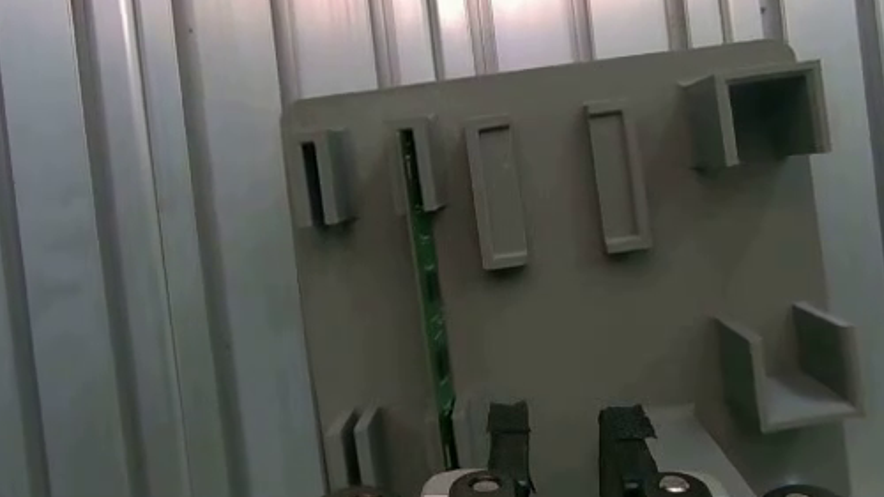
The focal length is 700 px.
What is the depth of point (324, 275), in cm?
27.7
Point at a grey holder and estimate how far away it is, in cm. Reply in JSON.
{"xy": [748, 115], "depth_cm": 27.7}
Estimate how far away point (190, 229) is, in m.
0.28
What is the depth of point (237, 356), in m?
0.28
